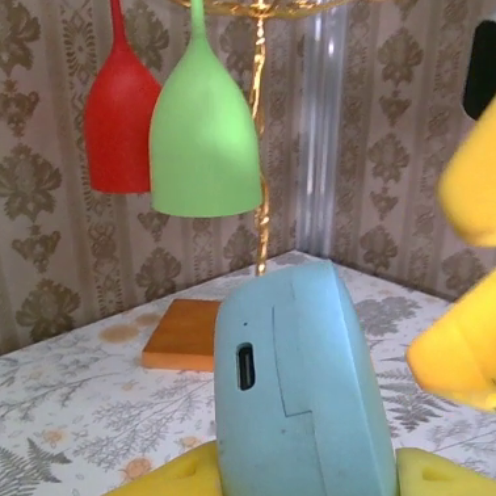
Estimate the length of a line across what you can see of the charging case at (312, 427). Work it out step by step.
Real size ~ 2.6 cm
Endpoints: (218, 444), (385, 415)
Size in pixels = sqrt((385 - 218)**2 + (444 - 415)**2) = 169 px
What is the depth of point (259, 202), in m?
0.40
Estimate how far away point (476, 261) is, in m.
0.69
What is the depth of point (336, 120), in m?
0.77
